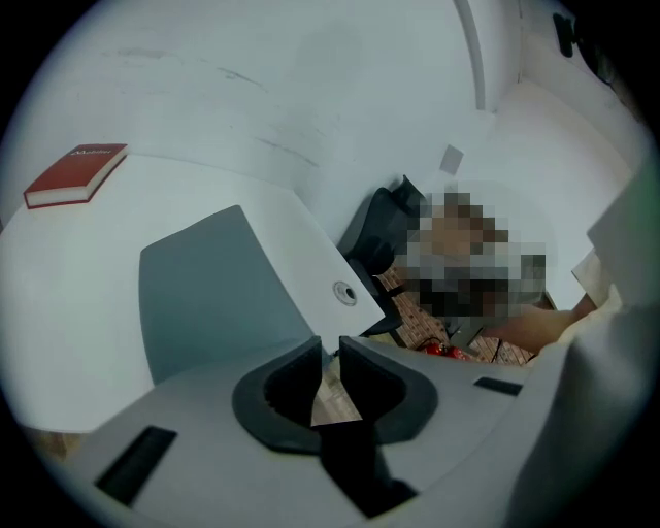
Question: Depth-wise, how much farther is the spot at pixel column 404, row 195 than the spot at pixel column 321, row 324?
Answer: 25.4 inches

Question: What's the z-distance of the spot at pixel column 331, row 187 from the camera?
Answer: 28.0 inches

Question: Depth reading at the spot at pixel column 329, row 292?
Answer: 12.2 inches

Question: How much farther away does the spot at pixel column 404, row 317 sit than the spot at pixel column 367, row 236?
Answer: 18.6 inches

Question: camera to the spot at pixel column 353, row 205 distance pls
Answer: 35.3 inches

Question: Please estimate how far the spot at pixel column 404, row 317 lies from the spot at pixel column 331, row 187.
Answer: 54.5 inches

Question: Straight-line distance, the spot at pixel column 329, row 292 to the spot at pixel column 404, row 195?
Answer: 35.1 inches

